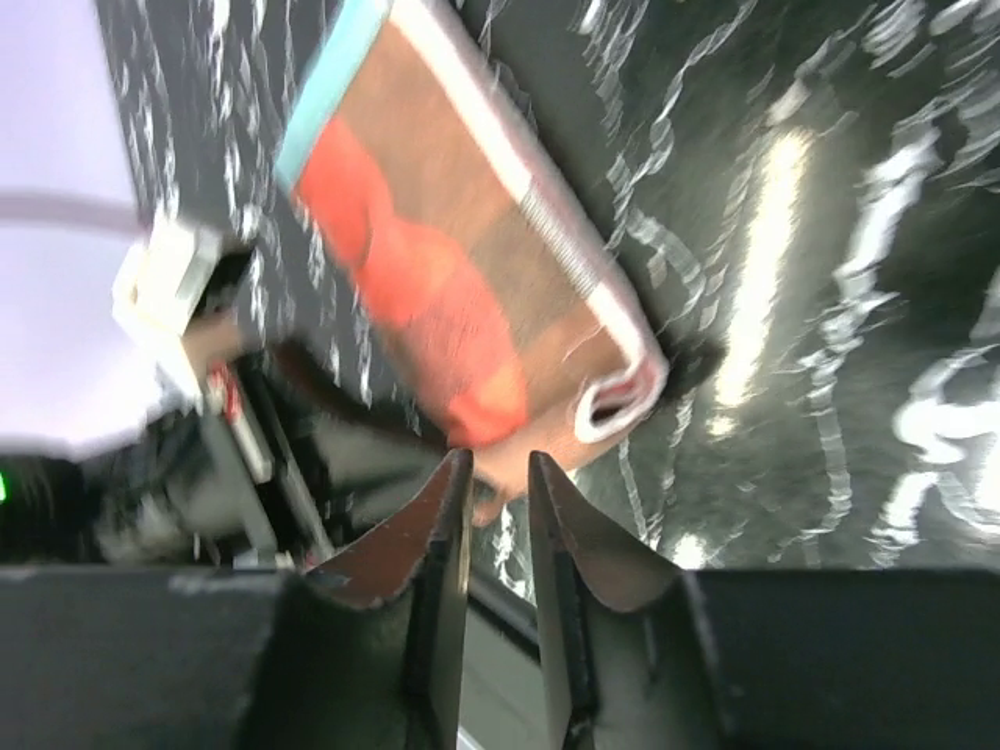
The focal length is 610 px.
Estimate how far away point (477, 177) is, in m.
0.24
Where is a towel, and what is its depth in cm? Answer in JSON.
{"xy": [505, 313], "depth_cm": 25.7}
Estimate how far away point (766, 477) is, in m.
0.22
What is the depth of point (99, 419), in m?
0.69
